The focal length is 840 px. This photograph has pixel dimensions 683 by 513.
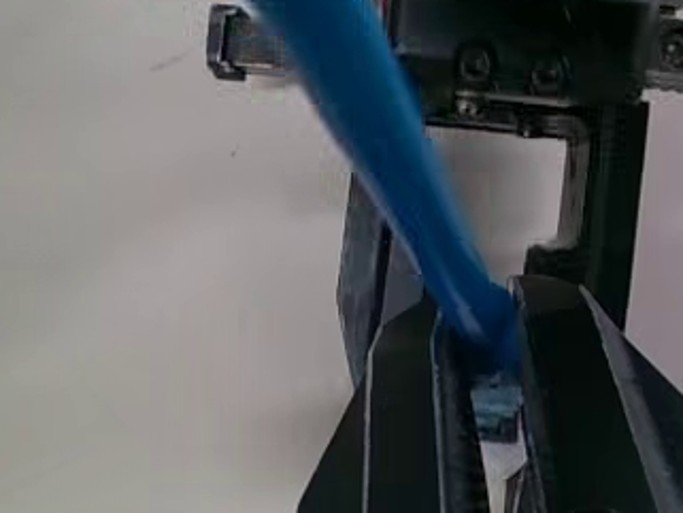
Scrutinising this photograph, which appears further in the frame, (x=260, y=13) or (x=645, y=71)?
(x=645, y=71)

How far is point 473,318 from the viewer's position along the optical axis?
3.21 inches

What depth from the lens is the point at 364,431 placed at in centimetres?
7.5

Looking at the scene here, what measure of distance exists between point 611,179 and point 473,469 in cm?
6.3

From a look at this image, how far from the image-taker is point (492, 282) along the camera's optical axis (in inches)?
3.21

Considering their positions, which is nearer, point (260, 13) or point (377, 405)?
point (260, 13)

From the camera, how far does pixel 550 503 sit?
2.49 inches

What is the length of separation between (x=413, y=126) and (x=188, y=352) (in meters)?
0.136

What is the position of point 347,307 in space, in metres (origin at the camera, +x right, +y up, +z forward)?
(0.001, -0.008, 0.131)

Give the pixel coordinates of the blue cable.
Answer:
(315, 20)

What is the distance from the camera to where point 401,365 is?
0.268 feet

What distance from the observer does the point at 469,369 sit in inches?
3.44

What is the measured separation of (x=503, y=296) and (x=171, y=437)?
121mm

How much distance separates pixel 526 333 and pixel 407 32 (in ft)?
0.172

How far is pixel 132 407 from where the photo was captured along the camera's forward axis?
18.8 cm

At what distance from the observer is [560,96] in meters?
0.116

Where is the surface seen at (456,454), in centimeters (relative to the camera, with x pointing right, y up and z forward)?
(1.0, -1.7, 7.0)
